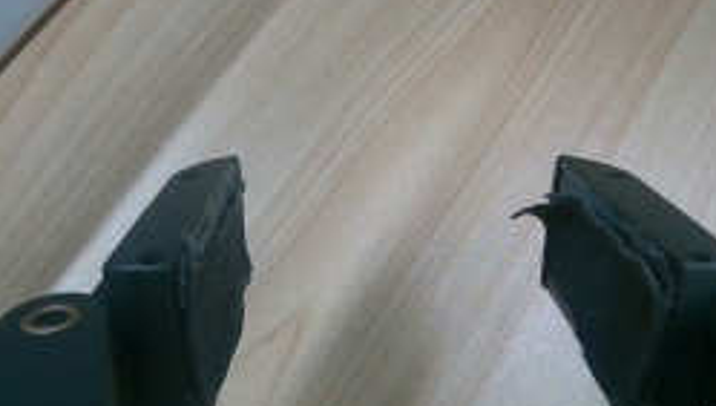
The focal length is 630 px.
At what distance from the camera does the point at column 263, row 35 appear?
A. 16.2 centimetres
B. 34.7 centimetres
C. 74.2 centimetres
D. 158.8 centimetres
A. 16.2 centimetres
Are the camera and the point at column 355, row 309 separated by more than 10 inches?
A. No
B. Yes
A. No
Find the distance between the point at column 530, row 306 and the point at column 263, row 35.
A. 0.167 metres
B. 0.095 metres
B. 0.095 metres
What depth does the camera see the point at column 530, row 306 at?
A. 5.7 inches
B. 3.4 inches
A. 5.7 inches
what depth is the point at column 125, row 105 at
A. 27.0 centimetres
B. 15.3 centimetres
B. 15.3 centimetres
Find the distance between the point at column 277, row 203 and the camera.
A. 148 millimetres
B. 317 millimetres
A. 148 millimetres
